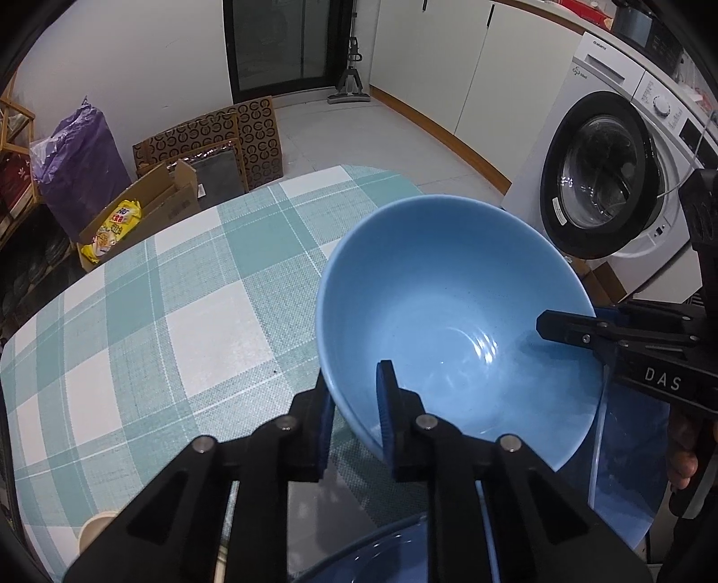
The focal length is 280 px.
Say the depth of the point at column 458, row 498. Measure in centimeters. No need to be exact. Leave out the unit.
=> 5
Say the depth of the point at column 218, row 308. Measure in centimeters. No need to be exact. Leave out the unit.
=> 20
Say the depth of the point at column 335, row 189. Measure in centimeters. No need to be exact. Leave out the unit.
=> 28
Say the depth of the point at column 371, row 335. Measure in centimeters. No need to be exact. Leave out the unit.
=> 18
